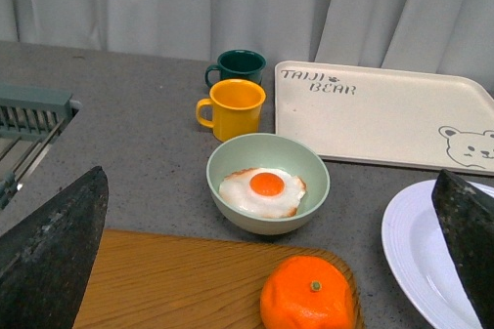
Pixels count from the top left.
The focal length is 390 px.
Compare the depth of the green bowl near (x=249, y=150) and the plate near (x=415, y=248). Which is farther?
My answer is the green bowl.
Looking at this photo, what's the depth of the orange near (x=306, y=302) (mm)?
It's 294 millimeters away.
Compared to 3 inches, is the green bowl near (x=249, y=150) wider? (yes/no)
Yes.
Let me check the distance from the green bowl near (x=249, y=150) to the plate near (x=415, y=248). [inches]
Close to 8.1 inches.
